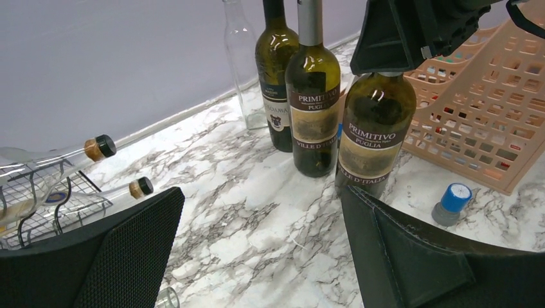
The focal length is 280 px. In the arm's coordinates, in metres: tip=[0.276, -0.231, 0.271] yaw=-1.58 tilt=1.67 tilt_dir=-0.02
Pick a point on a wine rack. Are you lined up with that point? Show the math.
Wine rack: at (44, 224)
Where the gripper would land, going straight down: below the image
Error right in the image: about -0.354 m
Error up in the image: about 0.131 m
Image right, in the arm's axes = (cos(yaw), sin(yaw)) = (cos(-1.58), sin(-1.58)) = (-0.009, -1.000)
Image up, in the arm's axes = (-sin(yaw), cos(yaw)) = (1.000, -0.009)
Move = error right * image right + error up * image up = -0.354 * (-0.009, -1.000) + 0.131 * (1.000, -0.009) = (0.134, 0.353) m
New position = tip + move = (0.276, -0.231) + (0.134, 0.353) = (0.410, 0.122) m
Distance to move = sqrt(0.134^2 + 0.353^2) = 0.378 m
Lined up (within 0.02 m)? 0.378 >= 0.02, so no
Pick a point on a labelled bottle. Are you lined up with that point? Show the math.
Labelled bottle: at (381, 97)
Where the gripper would land, going straight down: below the image
Error right in the image: about 0.114 m
Error up in the image: about 0.153 m
Image right, in the arm's axes = (cos(yaw), sin(yaw)) = (cos(-1.58), sin(-1.58)) = (-0.009, -1.000)
Image up, in the arm's axes = (-sin(yaw), cos(yaw)) = (1.000, -0.009)
Move = error right * image right + error up * image up = 0.114 * (-0.009, -1.000) + 0.153 * (1.000, -0.009) = (0.152, -0.115) m
New position = tip + move = (0.276, -0.231) + (0.152, -0.115) = (0.428, -0.346) m
Distance to move = sqrt(0.152^2 + (-0.115)^2) = 0.191 m
Lined up (within 0.02 m)? 0.191 >= 0.02, so no
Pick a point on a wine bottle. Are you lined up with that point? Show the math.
Wine bottle: at (313, 70)
Where the gripper would land, going straight down: below the image
Error right in the image: about 0.051 m
Error up in the image: about 0.221 m
Image right, in the arm's axes = (cos(yaw), sin(yaw)) = (cos(-1.58), sin(-1.58)) = (-0.009, -1.000)
Image up, in the arm's axes = (-sin(yaw), cos(yaw)) = (1.000, -0.009)
Move = error right * image right + error up * image up = 0.051 * (-0.009, -1.000) + 0.221 * (1.000, -0.009) = (0.221, -0.053) m
New position = tip + move = (0.276, -0.231) + (0.221, -0.053) = (0.497, -0.284) m
Distance to move = sqrt(0.221^2 + (-0.053)^2) = 0.227 m
Lined up (within 0.02 m)? 0.227 >= 0.02, so no
